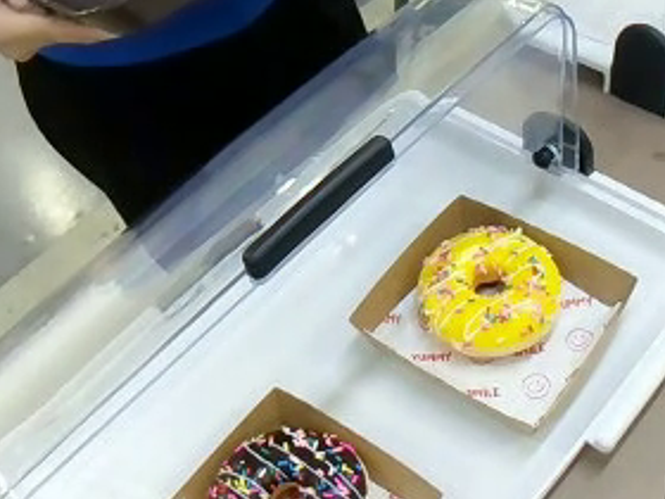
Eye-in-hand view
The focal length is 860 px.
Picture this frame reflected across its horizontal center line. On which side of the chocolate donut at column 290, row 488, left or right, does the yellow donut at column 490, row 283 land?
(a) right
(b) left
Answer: (a) right
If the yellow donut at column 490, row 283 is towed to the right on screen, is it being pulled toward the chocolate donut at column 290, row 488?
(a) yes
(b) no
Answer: (b) no
